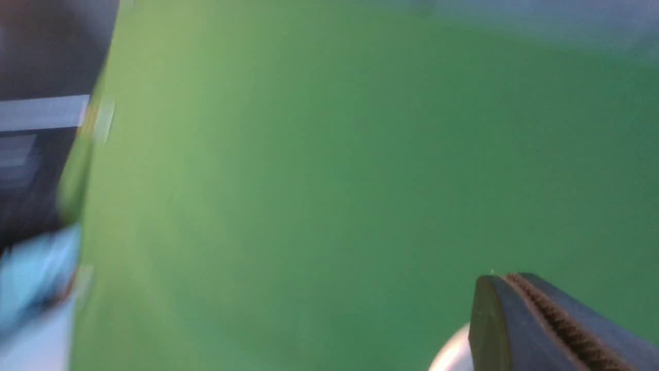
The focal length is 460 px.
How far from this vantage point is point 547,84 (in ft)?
1.304

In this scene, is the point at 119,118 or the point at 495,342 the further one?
the point at 119,118

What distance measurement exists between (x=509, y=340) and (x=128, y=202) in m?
0.543

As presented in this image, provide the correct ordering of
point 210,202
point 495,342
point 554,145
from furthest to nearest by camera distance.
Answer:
point 210,202 > point 554,145 > point 495,342

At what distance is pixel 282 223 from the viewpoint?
47.6 cm

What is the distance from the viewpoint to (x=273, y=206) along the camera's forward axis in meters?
0.482

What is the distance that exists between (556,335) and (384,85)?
0.384 meters

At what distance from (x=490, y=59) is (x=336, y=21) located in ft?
0.519

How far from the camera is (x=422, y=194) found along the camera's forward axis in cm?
42.6

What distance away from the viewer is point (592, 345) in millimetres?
86

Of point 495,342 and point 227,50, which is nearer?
point 495,342

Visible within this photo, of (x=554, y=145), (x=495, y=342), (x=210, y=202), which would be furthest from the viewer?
(x=210, y=202)

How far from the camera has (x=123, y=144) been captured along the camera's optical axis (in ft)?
1.861

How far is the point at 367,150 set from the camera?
0.450 metres

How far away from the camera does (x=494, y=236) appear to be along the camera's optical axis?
0.400 meters

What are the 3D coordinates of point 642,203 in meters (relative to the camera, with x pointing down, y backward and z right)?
(0.010, -0.363, 0.242)

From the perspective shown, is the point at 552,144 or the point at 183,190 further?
the point at 183,190

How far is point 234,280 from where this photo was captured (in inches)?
19.27

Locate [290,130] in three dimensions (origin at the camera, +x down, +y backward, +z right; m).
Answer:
(-0.063, -0.484, -0.043)

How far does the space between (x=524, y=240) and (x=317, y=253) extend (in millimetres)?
189

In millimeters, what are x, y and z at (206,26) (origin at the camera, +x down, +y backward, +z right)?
(-189, -534, -143)

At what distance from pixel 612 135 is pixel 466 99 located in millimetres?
120

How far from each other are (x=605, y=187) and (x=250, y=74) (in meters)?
0.357
